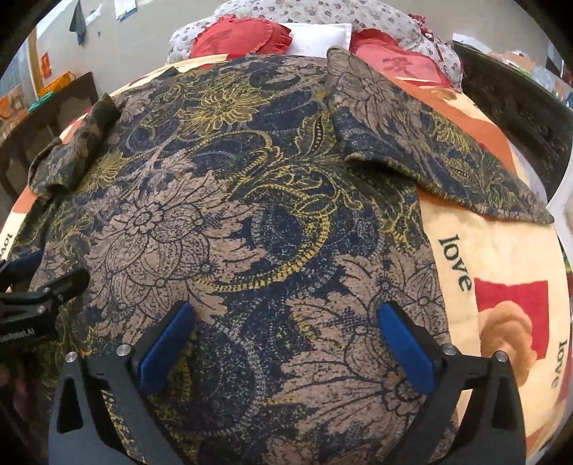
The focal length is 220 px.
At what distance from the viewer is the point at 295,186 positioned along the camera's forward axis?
143 mm

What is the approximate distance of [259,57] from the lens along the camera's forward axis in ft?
0.775

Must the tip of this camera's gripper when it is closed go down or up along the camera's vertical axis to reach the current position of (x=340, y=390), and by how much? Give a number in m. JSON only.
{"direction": "down", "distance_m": 0.028}

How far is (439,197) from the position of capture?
171 mm

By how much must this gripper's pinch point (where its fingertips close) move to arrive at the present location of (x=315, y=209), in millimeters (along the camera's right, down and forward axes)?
(16, -55, 3)

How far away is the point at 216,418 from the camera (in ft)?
0.221

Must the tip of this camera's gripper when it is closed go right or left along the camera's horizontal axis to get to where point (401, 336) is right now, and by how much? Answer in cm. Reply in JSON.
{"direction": "right", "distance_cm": 4.6}

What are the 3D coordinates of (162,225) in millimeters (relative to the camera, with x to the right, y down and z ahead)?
(-82, -10, 128)

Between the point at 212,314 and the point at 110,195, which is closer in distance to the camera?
the point at 212,314

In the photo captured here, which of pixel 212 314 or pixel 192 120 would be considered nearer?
pixel 212 314

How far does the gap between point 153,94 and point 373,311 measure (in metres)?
0.363

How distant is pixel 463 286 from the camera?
0.400ft

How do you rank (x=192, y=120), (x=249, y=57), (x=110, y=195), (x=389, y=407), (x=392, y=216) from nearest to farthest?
(x=389, y=407) → (x=392, y=216) → (x=110, y=195) → (x=192, y=120) → (x=249, y=57)

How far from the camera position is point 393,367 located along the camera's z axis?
81 millimetres

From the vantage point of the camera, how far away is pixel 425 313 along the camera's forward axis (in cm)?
9.7

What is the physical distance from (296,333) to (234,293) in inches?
1.40

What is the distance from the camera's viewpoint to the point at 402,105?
0.178 meters

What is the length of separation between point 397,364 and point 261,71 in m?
0.292

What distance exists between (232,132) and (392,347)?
0.643 ft

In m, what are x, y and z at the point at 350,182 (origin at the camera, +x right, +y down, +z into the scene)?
(0.043, -0.039, 0.144)

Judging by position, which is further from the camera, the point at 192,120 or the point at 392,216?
the point at 192,120

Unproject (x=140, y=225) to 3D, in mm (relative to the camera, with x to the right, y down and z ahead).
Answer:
(-103, -10, 130)

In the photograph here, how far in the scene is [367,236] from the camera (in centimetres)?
12.2

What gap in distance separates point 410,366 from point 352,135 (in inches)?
5.24

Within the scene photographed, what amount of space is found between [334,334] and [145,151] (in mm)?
241

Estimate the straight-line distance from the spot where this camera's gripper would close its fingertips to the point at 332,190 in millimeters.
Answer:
76

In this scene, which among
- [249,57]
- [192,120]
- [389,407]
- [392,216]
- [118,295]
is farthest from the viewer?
[249,57]
